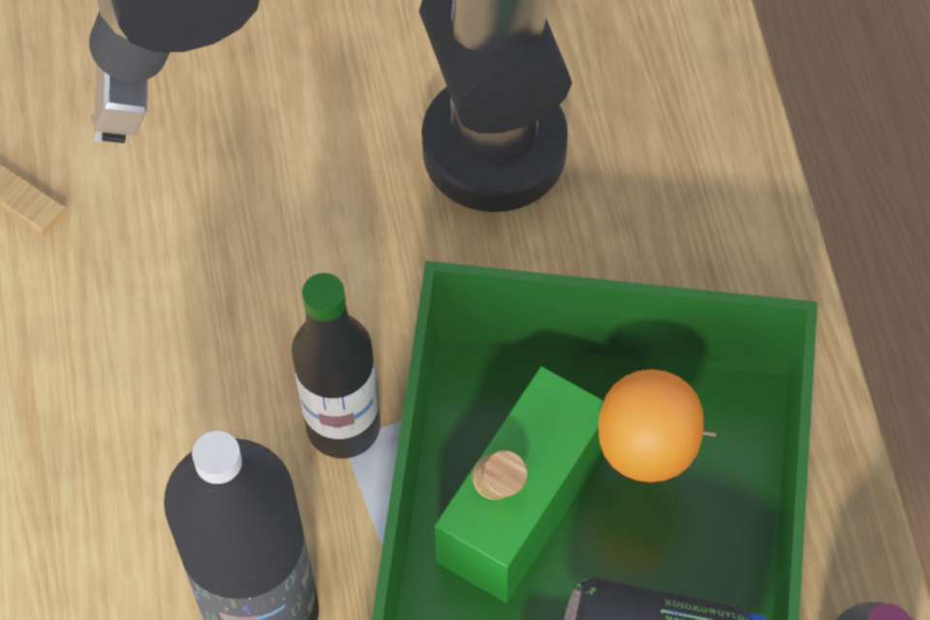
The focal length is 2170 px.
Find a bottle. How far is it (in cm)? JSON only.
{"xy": [335, 372], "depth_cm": 158.9}
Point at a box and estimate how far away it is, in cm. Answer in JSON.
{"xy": [550, 486], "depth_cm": 162.0}
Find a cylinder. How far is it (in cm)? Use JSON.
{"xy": [499, 475], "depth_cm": 158.9}
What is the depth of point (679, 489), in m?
1.704
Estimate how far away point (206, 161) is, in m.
1.847
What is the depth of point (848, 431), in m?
1.728
